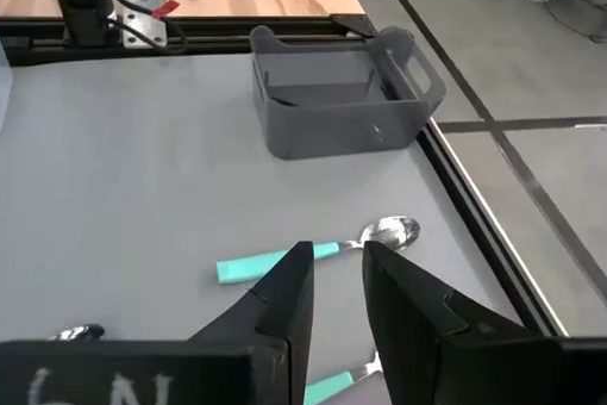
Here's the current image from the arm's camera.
finger-to-teal-handled spoon at x=324, y=251 gap (m):
0.243
